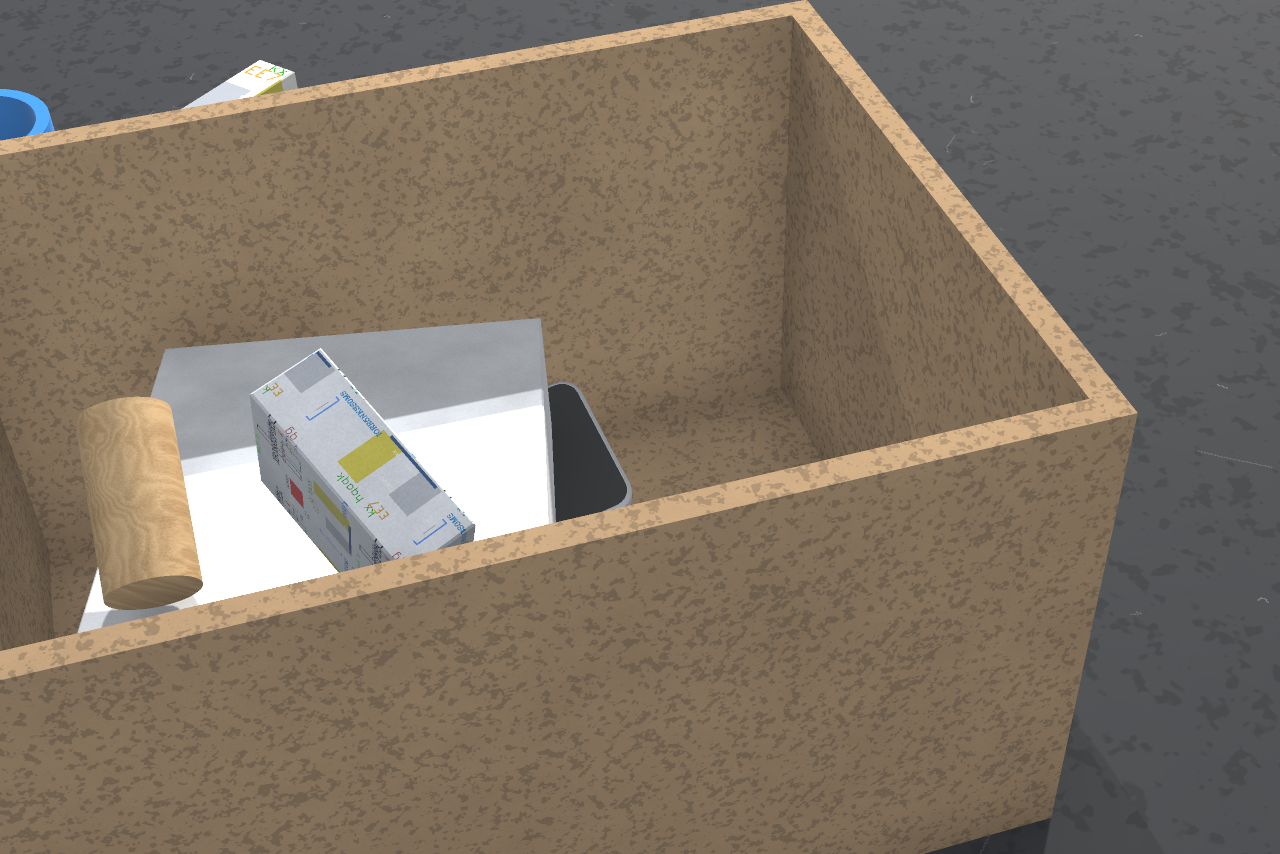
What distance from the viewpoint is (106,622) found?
60.6cm

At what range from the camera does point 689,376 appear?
887 millimetres

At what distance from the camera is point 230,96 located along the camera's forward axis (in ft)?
3.347

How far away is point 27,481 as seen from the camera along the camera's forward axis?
80.7cm

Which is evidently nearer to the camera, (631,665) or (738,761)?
(631,665)

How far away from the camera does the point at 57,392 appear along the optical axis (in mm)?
781

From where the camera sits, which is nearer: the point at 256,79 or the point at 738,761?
the point at 738,761

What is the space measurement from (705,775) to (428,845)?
0.101m

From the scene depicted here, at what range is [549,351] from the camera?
85.0cm

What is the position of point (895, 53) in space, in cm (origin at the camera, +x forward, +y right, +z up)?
(117.6, 17.4, 25.5)

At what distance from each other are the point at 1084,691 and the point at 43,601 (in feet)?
1.539

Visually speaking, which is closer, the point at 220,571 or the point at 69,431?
the point at 220,571

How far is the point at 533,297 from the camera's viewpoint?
32.50 inches

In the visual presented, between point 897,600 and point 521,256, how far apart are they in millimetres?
298

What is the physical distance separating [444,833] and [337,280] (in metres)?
0.291

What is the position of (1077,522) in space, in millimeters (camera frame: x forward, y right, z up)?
(588, 149, -33)

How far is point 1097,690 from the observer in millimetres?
756
